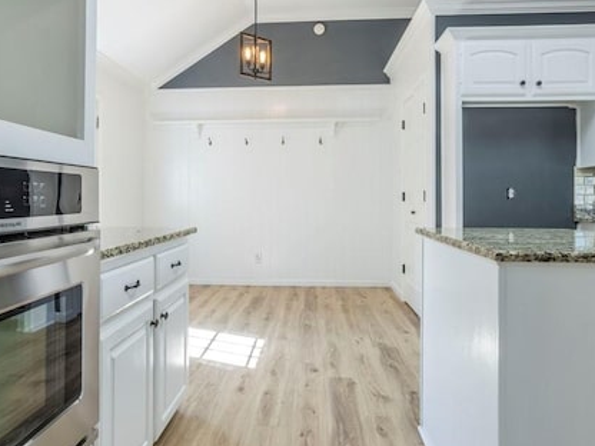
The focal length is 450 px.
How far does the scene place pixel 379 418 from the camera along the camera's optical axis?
2.17 metres

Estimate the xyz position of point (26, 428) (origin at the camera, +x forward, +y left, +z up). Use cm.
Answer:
(82, 52, -40)

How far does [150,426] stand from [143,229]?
0.94 metres

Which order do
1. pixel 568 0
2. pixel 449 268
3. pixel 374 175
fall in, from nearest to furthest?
pixel 449 268 → pixel 568 0 → pixel 374 175

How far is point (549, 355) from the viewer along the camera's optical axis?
1.16 m

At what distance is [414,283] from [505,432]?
335 cm

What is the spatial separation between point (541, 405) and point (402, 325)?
111 inches

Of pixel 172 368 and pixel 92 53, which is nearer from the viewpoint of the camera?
pixel 92 53

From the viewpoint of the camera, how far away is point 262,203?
5805 mm

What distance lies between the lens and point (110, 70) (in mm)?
4950

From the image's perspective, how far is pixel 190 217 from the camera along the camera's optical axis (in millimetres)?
5877

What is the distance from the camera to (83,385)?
1017 millimetres

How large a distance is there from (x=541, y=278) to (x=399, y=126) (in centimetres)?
439

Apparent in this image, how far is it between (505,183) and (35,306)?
12.3 ft

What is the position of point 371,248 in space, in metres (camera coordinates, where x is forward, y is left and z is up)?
(5.70, -0.93, -0.33)

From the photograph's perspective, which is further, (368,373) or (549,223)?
(549,223)

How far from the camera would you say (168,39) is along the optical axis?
5.12 meters

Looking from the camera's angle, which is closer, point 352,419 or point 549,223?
point 352,419

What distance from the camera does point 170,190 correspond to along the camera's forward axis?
5.86 m

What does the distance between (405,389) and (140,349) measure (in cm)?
161

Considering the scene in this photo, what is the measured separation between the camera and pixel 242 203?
5817 millimetres

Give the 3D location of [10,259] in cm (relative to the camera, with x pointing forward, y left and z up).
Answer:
(74, 49, -6)

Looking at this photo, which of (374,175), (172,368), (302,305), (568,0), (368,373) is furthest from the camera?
(374,175)
